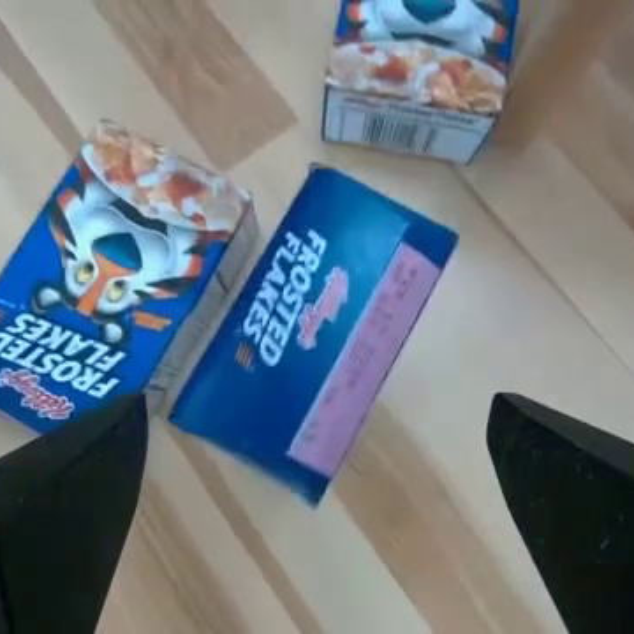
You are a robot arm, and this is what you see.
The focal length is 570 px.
the small blue cardboard cereal box at (275, 398) real-world length: 7 centimeters
the small blue cardboard cereal box at (275, 398) depth (from camera): 12 centimeters
the small blue cardboard cereal box at (275, 398) aperture needed: 4 centimeters
